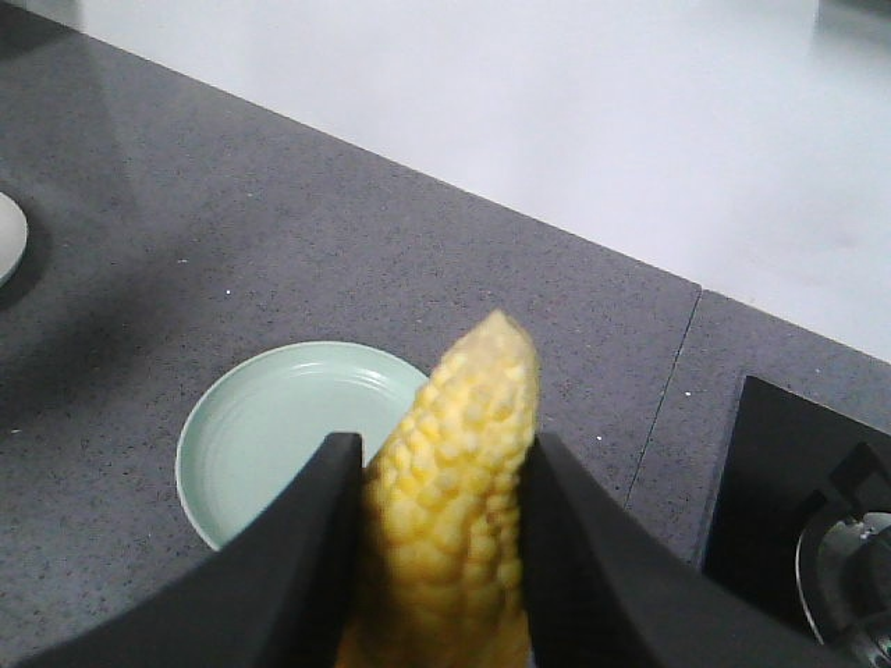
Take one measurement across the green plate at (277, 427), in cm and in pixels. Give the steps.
Real span: about 18.6 cm
Edges: (176, 487), (396, 358)
Span in pixels = sqrt((396 - 176)^2 + (487 - 358)^2) = 255 px
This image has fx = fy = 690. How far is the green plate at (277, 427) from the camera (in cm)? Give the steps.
Distance = focal length * real span / span in pixels = 690 * 18.6 / 255 = 50.3 cm
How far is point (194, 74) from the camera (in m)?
0.87
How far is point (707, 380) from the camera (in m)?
0.63
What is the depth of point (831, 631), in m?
0.45
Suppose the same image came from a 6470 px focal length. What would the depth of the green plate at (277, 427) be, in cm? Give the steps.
Distance = focal length * real span / span in pixels = 6470 * 18.6 / 255 = 471.9 cm
